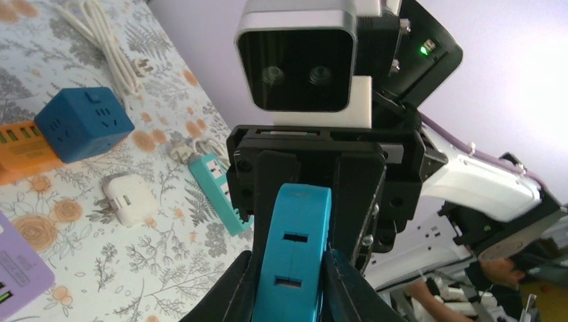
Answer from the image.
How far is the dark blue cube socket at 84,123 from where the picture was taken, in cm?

Around 28.9 cm.

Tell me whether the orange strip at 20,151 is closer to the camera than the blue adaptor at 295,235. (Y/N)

N

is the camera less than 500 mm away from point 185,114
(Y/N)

N

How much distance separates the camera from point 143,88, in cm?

Point 143,88 sits about 54.1 cm away.

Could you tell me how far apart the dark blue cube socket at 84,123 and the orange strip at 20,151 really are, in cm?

Approximately 6.6 cm.

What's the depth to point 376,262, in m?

About 0.792 m.

